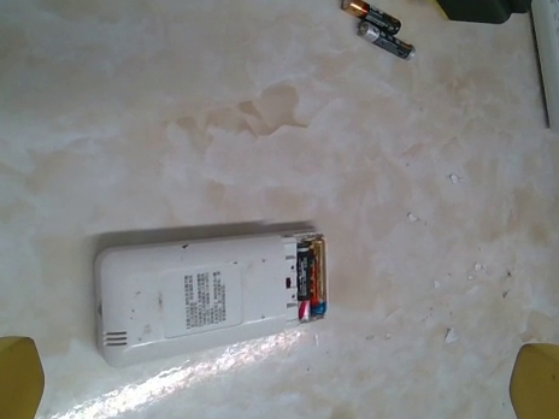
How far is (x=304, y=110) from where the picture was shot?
0.910 feet

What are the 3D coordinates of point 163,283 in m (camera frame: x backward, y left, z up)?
(-0.218, 0.053, -0.034)

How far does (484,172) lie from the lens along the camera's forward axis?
0.37 metres

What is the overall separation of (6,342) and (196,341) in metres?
0.15

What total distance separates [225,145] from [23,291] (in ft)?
0.39

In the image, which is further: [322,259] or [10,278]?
[322,259]

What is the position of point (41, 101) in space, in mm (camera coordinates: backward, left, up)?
(-204, 105, 47)

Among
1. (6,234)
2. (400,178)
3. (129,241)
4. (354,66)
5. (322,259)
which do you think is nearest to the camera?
(6,234)

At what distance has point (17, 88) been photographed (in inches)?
7.81

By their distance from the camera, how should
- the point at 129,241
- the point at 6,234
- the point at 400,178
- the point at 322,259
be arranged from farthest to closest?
1. the point at 400,178
2. the point at 322,259
3. the point at 129,241
4. the point at 6,234

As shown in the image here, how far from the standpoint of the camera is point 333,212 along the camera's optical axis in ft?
0.95

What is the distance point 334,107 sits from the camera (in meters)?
0.29

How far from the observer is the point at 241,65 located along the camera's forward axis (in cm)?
25.5

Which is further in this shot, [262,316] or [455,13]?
[455,13]

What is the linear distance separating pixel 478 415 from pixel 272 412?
0.632ft

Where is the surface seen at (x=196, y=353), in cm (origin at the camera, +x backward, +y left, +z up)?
(-24.7, 4.3, -7.4)

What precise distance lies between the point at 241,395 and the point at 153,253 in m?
0.10

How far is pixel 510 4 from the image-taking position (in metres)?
0.28

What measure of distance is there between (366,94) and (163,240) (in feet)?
0.52

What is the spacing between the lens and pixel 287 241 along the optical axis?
259 mm

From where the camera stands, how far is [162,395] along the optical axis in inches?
9.37

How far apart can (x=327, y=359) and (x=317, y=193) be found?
10.2 centimetres

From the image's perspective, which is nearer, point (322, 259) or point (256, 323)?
point (256, 323)
